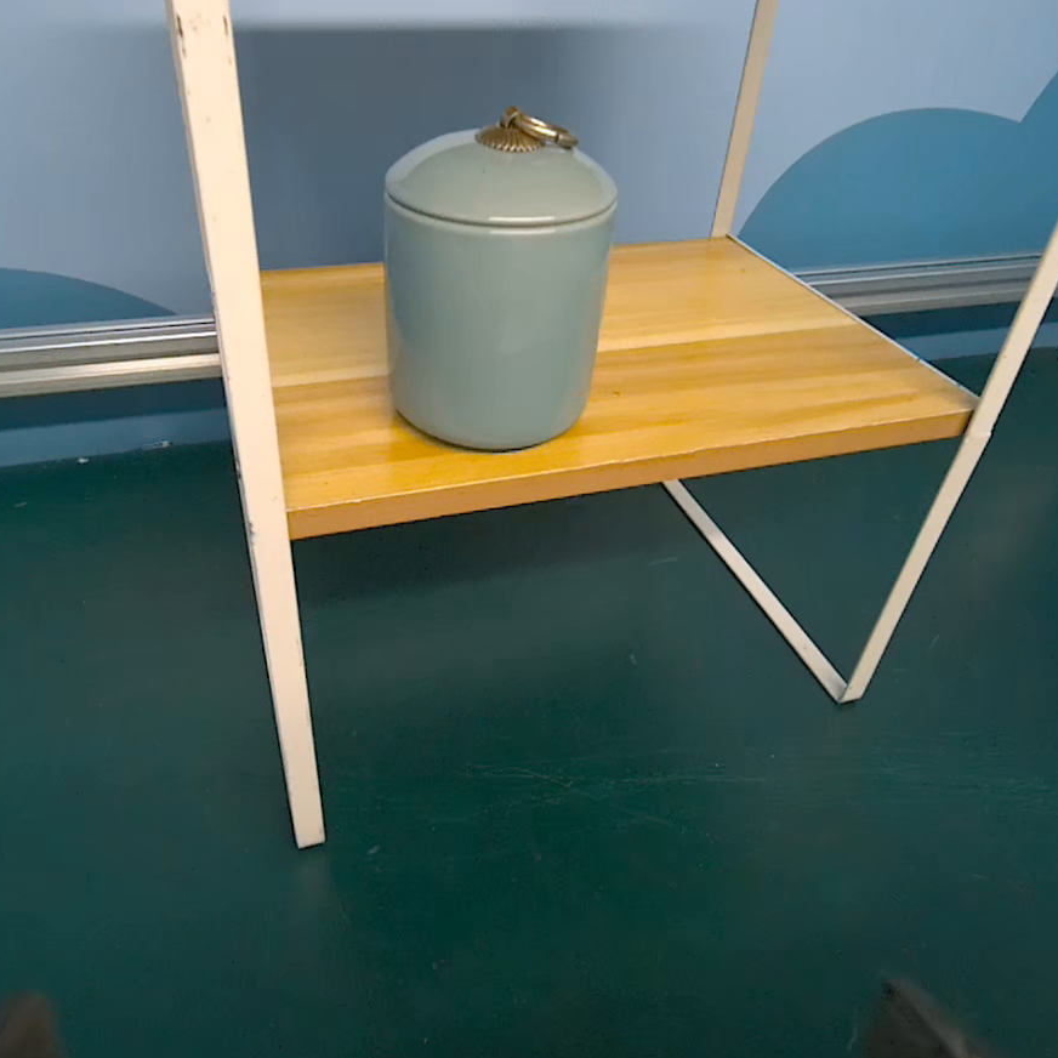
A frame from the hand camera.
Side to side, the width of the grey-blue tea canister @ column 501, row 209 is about 0.069 m.
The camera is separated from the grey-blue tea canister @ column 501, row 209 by 0.230 m.
